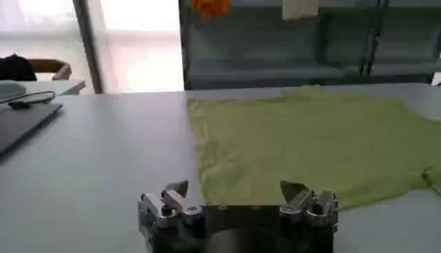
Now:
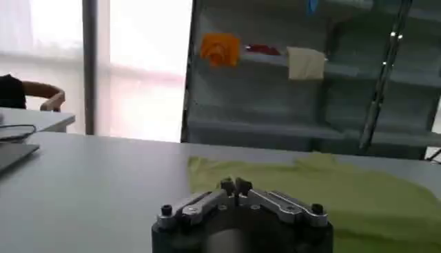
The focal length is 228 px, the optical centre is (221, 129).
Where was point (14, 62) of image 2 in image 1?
[13, 40]
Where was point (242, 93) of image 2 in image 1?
[240, 42]
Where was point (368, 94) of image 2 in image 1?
[366, 26]
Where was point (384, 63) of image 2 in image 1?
out of view
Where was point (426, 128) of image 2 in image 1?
[433, 55]
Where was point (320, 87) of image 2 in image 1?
[318, 27]
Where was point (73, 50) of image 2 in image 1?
[67, 22]
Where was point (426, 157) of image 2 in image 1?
[433, 84]
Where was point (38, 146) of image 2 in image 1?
[62, 104]
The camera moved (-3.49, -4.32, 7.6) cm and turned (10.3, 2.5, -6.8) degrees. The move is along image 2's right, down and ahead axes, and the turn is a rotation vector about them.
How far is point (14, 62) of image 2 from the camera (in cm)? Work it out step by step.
Same point in image 1: (13, 40)
Lens distortion: small
Corrected for the turn = (13, 40) rotated by (-10.3, -2.5, 6.8) degrees = (17, 59)
Disparity in x = 17 - 14 = 3 px, too small to triangulate
Estimated depth: about 153.8 cm
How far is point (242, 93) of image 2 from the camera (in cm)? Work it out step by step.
Same point in image 1: (240, 42)
Lens distortion: small
Corrected for the turn = (240, 42) rotated by (-10.3, -2.5, 6.8) degrees = (237, 89)
Disparity in x = 237 - 242 = -5 px, too small to triangulate
Estimated depth: about 151.7 cm
